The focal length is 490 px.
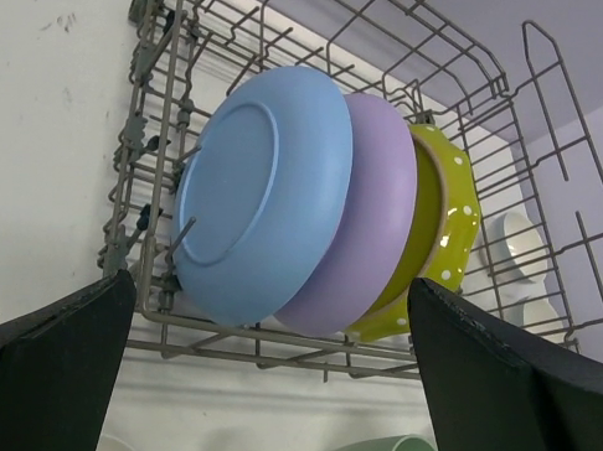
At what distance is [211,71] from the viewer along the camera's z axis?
557mm

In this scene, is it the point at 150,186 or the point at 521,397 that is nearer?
the point at 521,397

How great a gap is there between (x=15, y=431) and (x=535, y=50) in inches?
34.33

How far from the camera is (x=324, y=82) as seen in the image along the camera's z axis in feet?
1.05

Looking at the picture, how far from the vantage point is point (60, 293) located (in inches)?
14.94

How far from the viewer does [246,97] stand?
35.5cm

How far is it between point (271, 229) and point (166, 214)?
17.4cm

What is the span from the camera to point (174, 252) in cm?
36.6

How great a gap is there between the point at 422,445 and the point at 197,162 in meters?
0.31

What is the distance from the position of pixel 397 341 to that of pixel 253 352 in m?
0.20

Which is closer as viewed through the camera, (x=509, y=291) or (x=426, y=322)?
(x=426, y=322)

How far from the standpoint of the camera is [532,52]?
30.89 inches

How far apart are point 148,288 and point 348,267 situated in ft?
0.40

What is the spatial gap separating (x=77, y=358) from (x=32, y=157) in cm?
35.1

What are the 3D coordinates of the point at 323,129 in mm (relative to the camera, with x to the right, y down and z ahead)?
(13, -58, 294)

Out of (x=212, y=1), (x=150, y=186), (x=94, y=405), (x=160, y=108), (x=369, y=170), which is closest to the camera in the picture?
(x=94, y=405)

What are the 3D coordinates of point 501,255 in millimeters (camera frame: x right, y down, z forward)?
(320, 49, 783)

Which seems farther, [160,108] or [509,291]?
[509,291]

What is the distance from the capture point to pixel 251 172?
31.9 centimetres

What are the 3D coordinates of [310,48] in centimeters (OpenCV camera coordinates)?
(1.3, -24.6, 67.7)

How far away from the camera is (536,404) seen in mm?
74

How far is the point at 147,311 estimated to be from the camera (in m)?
0.26

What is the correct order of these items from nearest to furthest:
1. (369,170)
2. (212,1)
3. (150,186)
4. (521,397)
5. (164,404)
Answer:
(521,397)
(369,170)
(164,404)
(150,186)
(212,1)
